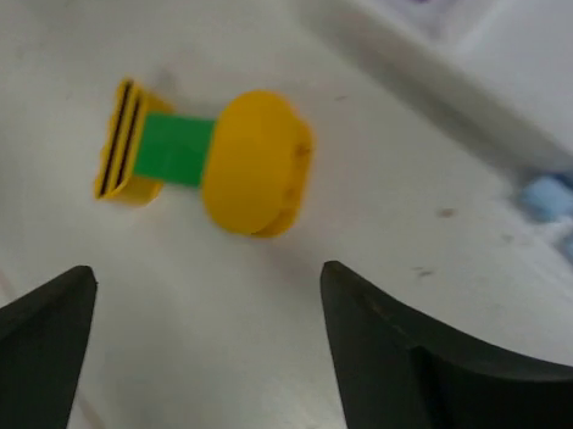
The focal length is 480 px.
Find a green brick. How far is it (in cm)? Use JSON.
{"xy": [174, 141], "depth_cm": 22.2}
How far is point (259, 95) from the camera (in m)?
0.207
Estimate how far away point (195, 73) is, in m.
0.257
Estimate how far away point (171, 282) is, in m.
0.249
